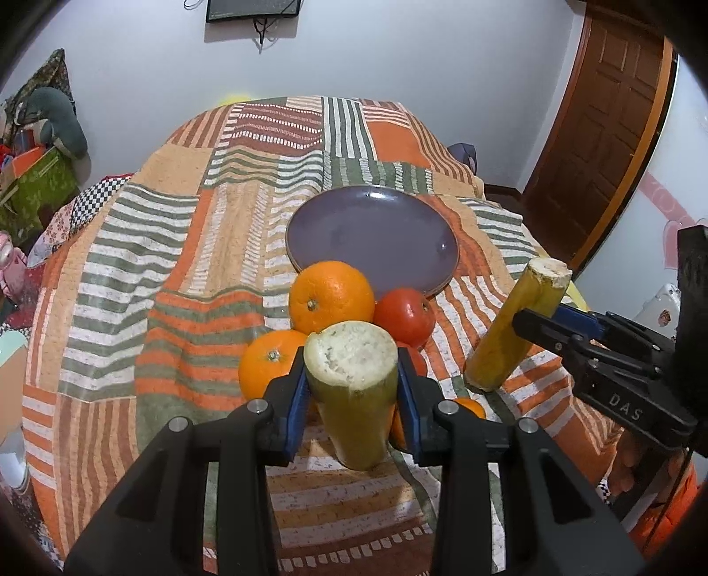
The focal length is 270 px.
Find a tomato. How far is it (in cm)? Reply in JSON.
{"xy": [404, 313], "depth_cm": 19.8}
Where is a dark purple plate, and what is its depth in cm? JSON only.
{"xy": [389, 235], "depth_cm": 32.2}
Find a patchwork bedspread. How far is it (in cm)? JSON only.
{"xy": [173, 269], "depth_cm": 25.1}
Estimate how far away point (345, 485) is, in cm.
13.0
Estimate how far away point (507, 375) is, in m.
0.178
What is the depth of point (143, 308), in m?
0.195
